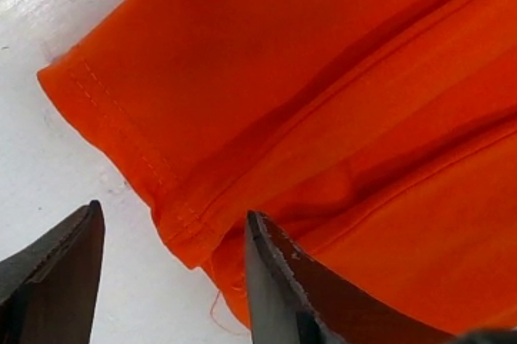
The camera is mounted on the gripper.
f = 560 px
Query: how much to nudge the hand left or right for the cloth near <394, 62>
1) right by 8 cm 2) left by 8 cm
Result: 1)
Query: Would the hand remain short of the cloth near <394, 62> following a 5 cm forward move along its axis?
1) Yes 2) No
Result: 1)
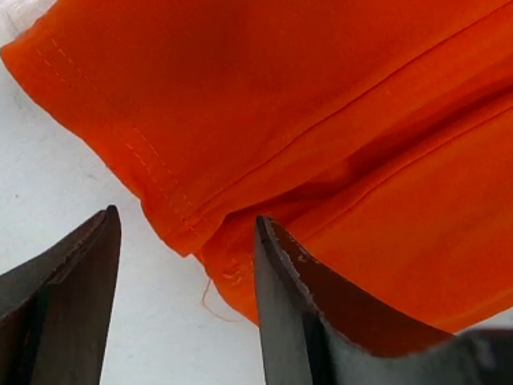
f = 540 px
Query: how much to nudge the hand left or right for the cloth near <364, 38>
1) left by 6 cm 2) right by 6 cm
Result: 2)
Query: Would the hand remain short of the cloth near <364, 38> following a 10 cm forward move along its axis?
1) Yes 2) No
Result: 2)
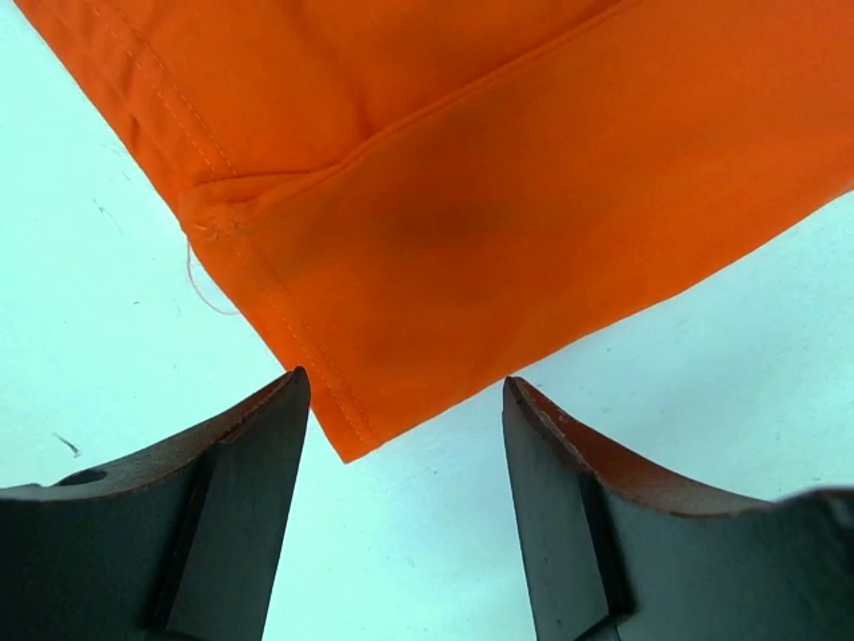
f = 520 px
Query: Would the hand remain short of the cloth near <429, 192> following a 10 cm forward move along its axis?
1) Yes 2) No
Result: 2)
